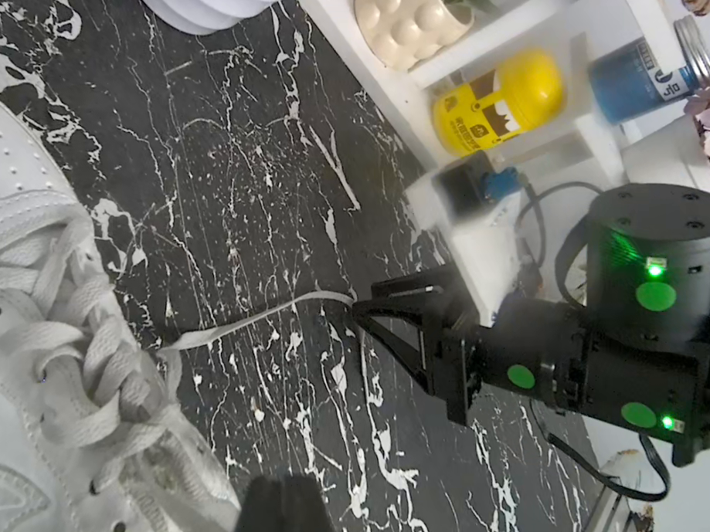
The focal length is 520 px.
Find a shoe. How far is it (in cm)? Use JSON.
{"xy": [17, 439], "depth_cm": 16.3}
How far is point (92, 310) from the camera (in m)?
0.179
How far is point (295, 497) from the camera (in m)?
0.086
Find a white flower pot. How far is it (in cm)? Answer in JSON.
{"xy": [666, 156], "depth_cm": 45.4}
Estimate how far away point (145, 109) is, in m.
0.326
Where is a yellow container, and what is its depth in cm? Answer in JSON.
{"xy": [506, 101], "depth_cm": 51.2}
